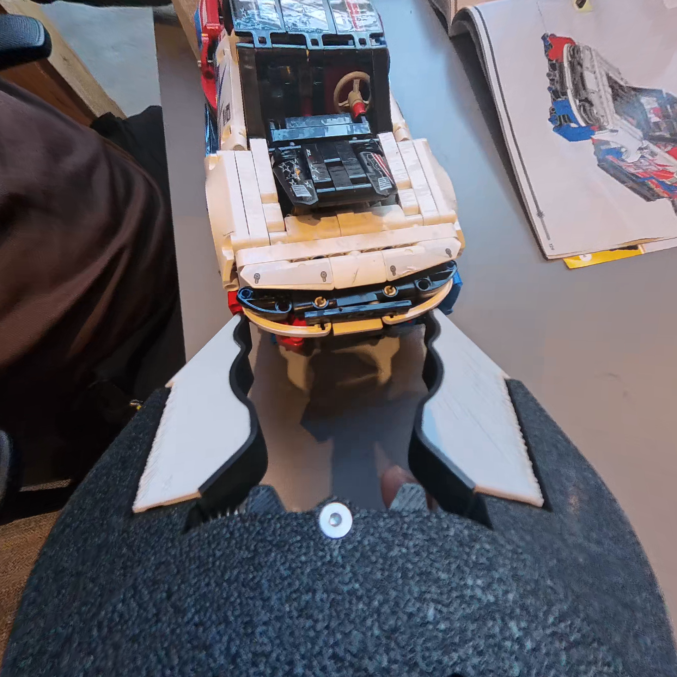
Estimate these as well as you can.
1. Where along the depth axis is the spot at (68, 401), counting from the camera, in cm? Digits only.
28.1
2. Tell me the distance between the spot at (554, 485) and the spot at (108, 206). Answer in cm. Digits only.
36.0
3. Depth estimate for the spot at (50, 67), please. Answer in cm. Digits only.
64.6
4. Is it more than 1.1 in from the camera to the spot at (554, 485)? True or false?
true
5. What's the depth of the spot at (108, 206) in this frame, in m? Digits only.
0.261
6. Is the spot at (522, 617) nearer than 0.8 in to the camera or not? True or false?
false
